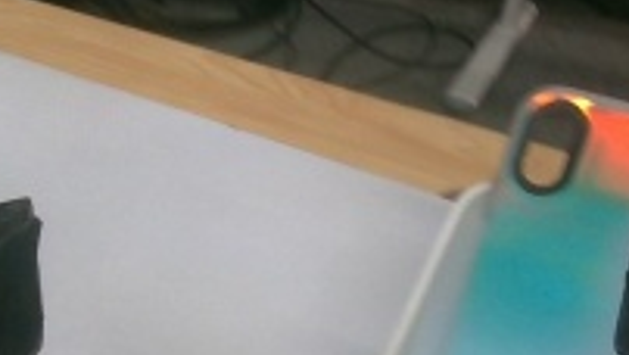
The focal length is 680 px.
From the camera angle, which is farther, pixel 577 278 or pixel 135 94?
pixel 135 94

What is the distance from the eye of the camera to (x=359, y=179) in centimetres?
39.0

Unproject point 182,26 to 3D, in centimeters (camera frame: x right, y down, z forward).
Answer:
(-33.4, -37.7, 168.4)

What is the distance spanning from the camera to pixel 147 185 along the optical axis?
37.9 cm

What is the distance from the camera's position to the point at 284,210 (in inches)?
14.51

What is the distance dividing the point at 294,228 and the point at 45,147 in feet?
0.540

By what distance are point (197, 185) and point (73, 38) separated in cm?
22.8

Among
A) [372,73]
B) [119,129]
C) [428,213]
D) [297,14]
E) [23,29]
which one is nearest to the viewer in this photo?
[428,213]

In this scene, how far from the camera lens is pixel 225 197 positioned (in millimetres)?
374

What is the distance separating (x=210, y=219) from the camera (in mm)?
361

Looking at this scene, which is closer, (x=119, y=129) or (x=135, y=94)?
(x=119, y=129)

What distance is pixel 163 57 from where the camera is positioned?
0.515m

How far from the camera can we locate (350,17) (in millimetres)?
1825

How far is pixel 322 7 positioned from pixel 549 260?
168.4cm

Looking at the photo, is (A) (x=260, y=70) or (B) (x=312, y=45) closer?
(A) (x=260, y=70)

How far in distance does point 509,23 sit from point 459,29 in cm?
12.7

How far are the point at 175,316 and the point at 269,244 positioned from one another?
0.063 m

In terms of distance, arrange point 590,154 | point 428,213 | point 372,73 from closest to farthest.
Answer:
1. point 590,154
2. point 428,213
3. point 372,73

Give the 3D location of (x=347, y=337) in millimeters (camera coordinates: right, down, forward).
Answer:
(14, 73, 309)

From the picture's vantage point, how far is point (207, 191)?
1.238ft

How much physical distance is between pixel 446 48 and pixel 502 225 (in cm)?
153.7

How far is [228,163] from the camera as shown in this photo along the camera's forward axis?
39.6 centimetres

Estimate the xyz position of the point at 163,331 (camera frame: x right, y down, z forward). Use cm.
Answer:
(-7.0, 7.1, 30.7)
